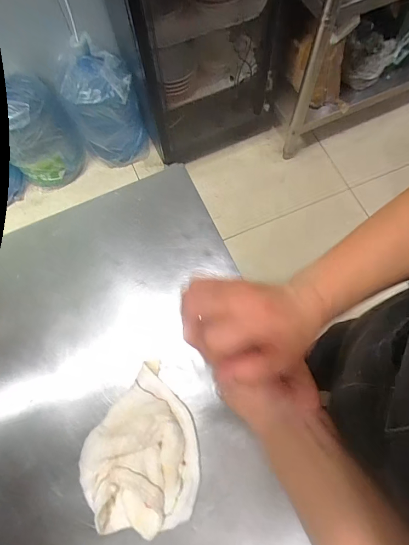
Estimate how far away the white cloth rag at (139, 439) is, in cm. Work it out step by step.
Opposite edges: (146, 361), (145, 540)
True span: about 22.5 cm
Apparent span = sqrt((146 - 145)^2 + (540 - 361)^2) = 179 px
Focal length: about 350 px
Distance from the camera = focal length * true span / apparent span = 350 * 22.5 / 179 = 44.0 cm
